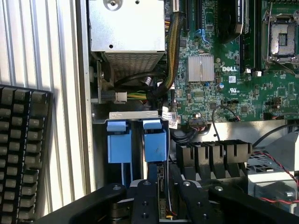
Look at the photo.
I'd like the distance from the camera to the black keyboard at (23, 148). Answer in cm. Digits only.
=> 27.9
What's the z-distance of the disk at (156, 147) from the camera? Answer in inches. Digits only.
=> 6.8
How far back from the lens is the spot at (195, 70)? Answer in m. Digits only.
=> 0.301
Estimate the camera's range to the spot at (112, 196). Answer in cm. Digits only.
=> 9.3
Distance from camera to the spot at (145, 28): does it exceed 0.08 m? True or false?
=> True.
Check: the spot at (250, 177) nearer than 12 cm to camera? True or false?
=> False.
